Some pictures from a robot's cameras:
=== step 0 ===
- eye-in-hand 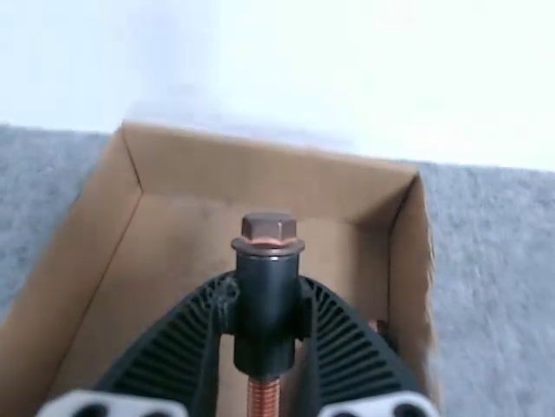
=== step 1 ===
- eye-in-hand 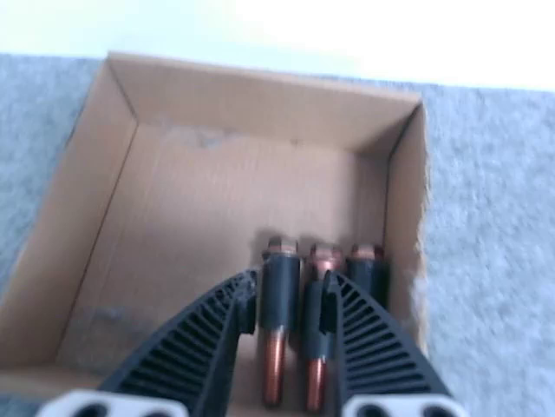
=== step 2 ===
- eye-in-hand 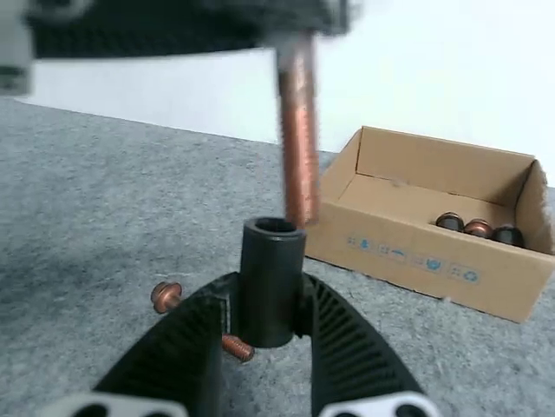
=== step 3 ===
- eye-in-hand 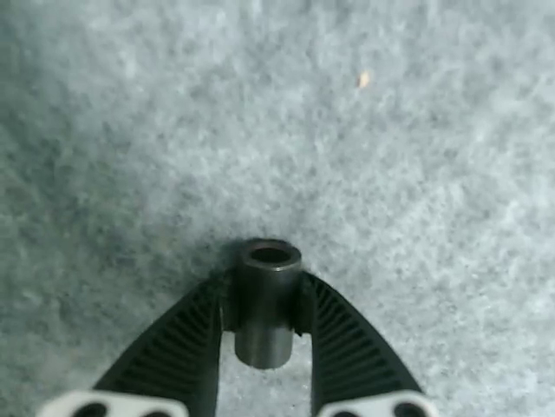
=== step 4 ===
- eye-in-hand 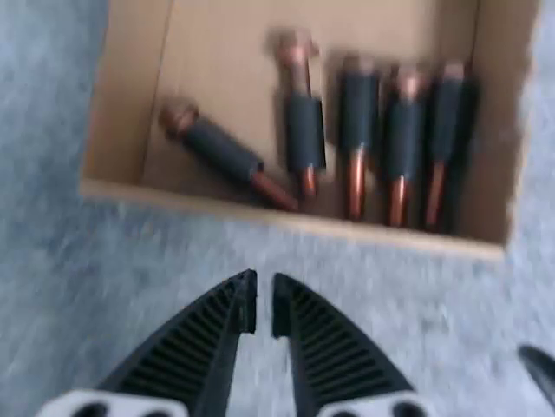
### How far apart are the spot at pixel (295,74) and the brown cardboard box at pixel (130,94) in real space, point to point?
About 78 mm

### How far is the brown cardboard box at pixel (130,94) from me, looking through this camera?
About 177 mm

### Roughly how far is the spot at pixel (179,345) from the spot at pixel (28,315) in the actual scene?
About 154 mm

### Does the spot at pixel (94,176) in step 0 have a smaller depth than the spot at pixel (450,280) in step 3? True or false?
False

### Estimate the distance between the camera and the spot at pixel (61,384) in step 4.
About 196 mm

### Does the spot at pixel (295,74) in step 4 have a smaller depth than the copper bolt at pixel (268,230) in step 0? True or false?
False

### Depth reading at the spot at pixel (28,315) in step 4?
About 199 mm

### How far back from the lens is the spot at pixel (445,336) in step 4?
About 186 mm

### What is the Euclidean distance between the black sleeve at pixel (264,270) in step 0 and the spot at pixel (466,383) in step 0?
About 139 mm

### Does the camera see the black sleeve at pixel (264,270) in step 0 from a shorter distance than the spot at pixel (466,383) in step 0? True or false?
True

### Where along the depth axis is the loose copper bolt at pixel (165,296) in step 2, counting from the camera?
About 244 mm

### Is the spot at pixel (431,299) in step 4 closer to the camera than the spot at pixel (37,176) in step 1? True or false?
True

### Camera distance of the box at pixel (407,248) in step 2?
About 251 mm

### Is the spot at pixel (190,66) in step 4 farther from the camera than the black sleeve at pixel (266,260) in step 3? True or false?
True

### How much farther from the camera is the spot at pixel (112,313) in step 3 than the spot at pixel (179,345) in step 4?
36 mm

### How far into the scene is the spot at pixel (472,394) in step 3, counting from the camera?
About 130 mm

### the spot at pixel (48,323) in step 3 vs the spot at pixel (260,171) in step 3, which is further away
The spot at pixel (48,323) in step 3

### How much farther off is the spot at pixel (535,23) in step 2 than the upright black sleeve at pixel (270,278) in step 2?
About 221 mm

